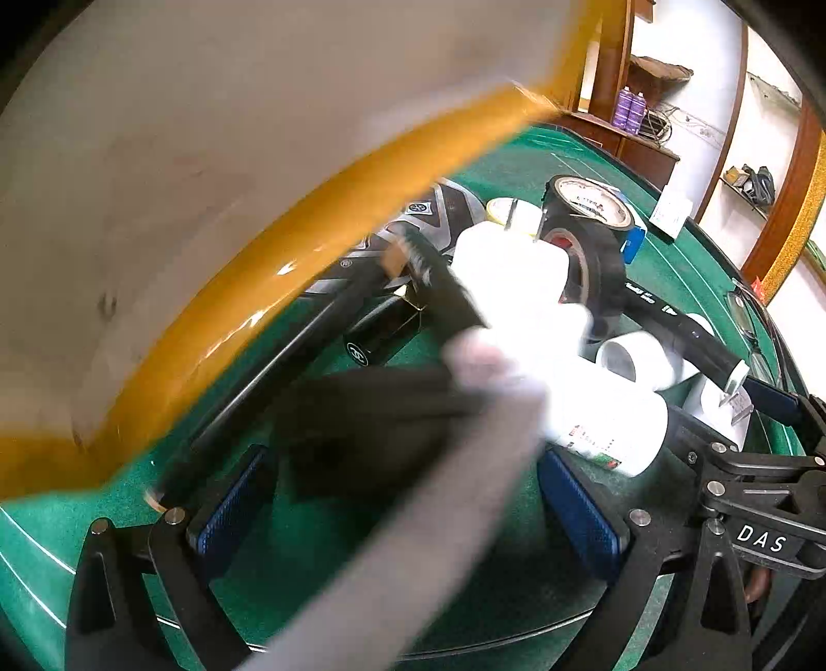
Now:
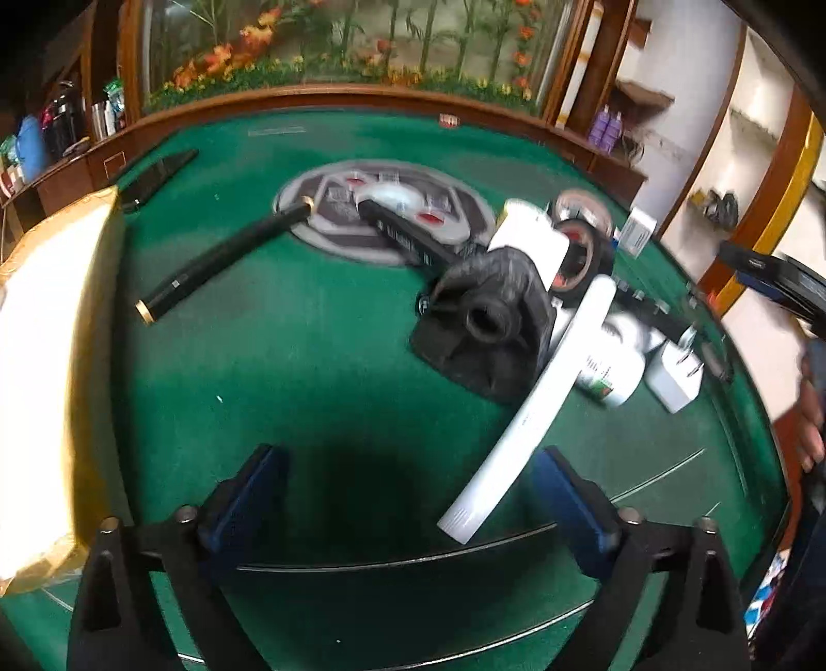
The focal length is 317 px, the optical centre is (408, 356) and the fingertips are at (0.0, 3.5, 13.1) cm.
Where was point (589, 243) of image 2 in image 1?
[581, 254]
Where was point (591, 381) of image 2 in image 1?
[590, 455]
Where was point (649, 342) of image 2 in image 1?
[682, 371]
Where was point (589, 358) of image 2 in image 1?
[579, 429]
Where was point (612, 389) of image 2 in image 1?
[621, 462]
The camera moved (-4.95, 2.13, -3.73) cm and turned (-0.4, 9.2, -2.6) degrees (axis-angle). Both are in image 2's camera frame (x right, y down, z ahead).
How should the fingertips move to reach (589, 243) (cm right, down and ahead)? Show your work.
In image 1: (581, 254)
Lens distortion: too large to triangulate
Depth: about 16.3 cm
Right of the camera: about 11.1 cm
Down from the camera: about -6.9 cm
Offset = (right, down, depth) - fingertips = (11.1, -6.9, 16.3) - (0.0, 3.5, 13.1) = (11.1, -10.4, 3.2) cm
Between the fingers? no
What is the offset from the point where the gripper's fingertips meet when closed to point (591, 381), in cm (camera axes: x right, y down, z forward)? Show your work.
In image 1: (590, 455)
Lens distortion: too large to triangulate
Depth: about 14.2 cm
Right of the camera: about 9.4 cm
Down from the camera: about 1.3 cm
Offset = (right, down, depth) - fingertips = (9.4, 1.3, 14.2) - (0.0, 3.5, 13.1) = (9.4, -2.2, 1.1) cm
Between the fingers? no
